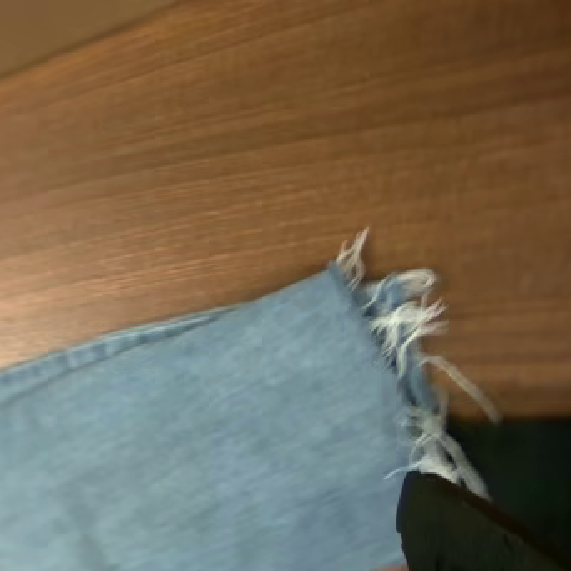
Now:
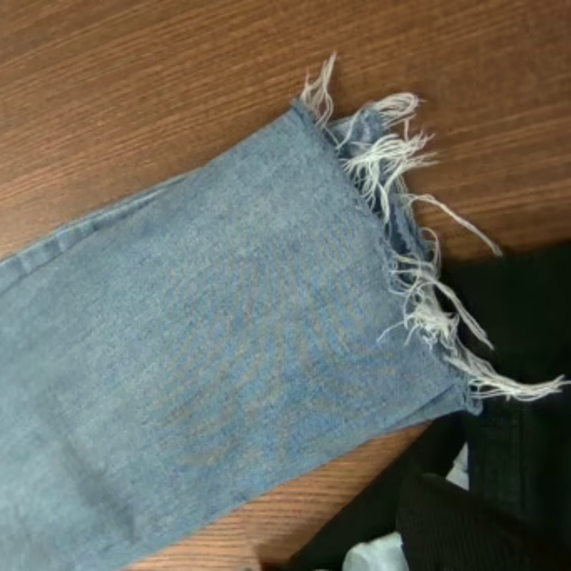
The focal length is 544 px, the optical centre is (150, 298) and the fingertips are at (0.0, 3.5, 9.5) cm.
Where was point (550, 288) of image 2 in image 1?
[539, 457]
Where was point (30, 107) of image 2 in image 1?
[98, 225]
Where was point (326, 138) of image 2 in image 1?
[354, 299]
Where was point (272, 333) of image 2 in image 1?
[291, 459]
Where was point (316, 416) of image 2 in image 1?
[323, 543]
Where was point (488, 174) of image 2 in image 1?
[490, 349]
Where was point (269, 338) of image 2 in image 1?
[287, 463]
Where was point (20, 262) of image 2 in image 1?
[68, 359]
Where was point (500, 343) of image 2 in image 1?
[495, 499]
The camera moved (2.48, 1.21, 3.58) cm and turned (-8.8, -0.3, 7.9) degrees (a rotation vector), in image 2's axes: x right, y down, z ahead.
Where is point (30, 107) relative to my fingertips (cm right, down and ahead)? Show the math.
In image 1: (98, 225)
Lens distortion: small
Corrected for the turn = (98, 225) rotated by (8.8, 0.3, -7.9) degrees = (84, 146)
Disparity in x = 84 - 30 = 54 px
Pixels from centre = 84 - 150 = -66 px
Depth = (focal length * move right - pixels from centre * move ahead) / disparity = (544 * 2.48 - (-66) * 3.58) / 54 = (1349.12 - (-236.28)) / 54 = 1585.4 / 54 = 29.4 cm
Right of the camera = (x - centre x) * depth / focal length = (30 - 150) * 29.4 / 544 = -6.5 cm
Down from the camera = (y - centre y) * depth / focal length = (107 - 298) * 29.4 / 544 = -10.3 cm
Offset = (right, down, depth) - fingertips = (-6.5, -10.3, 29.4) - (0.0, 3.5, 9.5) = (-6.5, -13.8, 19.9) cm
Would the fingertips close on that exact spot? no
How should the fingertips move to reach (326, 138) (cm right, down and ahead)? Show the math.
In image 1: (354, 299)
Lens distortion: small
Corrected for the turn = (354, 299) rotated by (8.8, 0.3, -7.9) degrees = (353, 186)
Disparity in y = 186 - 138 = 48 px
Pixels from centre = 186 - 298 = -112 px
Depth = (focal length * move down - pixels from centre * move ahead) / disparity = (544 * 1.21 - (-112) * 3.58) / 48 = (658.24 - (-400.96)) / 48 = 1059.2 / 48 = 22.1 cm
Right of the camera = (x - centre x) * depth / focal length = (326 - 150) * 22.1 / 544 = 7.2 cm
Down from the camera = (y - centre y) * depth / focal length = (138 - 298) * 22.1 / 544 = -6.5 cm
Offset = (right, down, depth) - fingertips = (7.2, -6.5, 22.1) - (0.0, 3.5, 9.5) = (7.2, -10.0, 12.6) cm
Would the fingertips close on that exact spot? no
